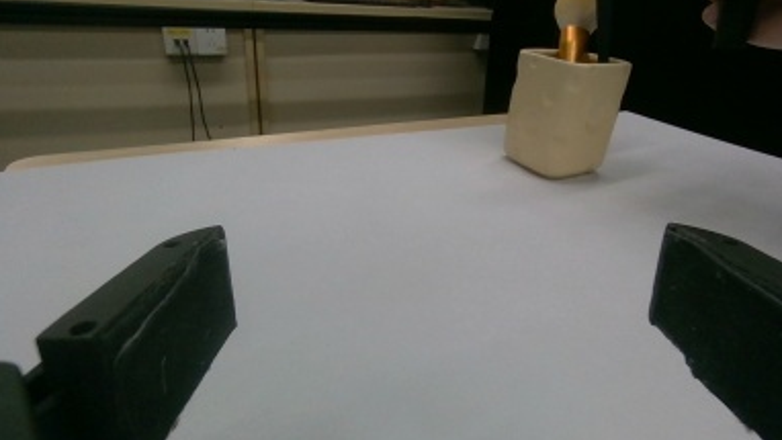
- Can you measure the cream square ceramic cup @ (568, 95) to the small brush @ (576, 1), in centimetres? Just the number.
= 9.6
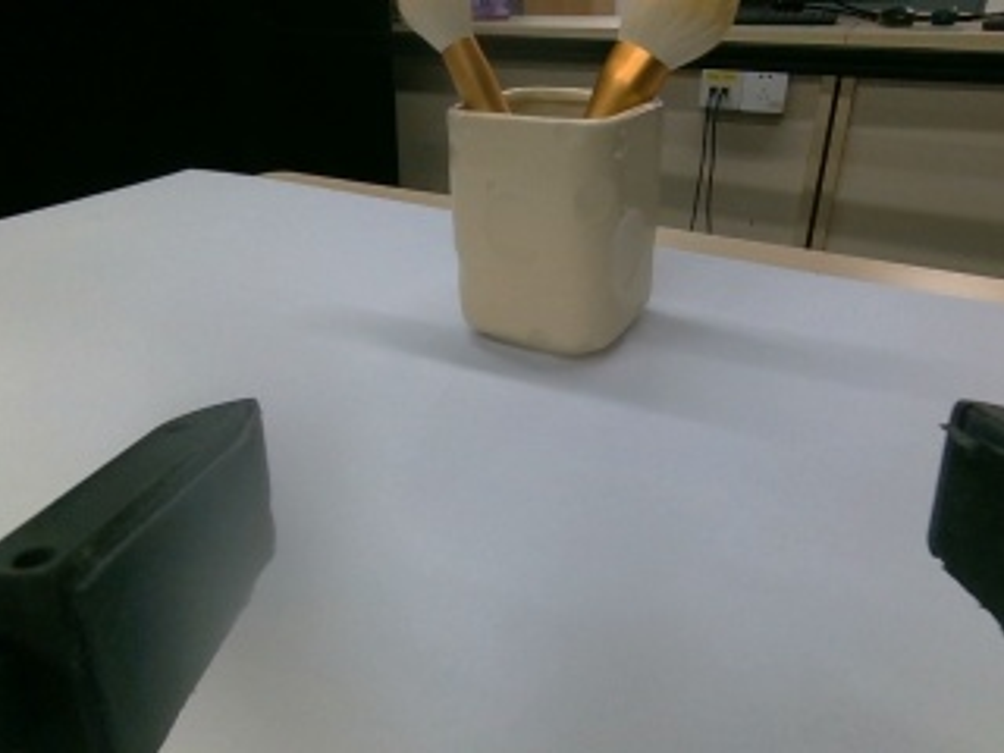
- Can you measure the makeup brush @ (666, 45) to the cream square ceramic cup @ (556, 174), in centimetres? Just the number.
= 7.9
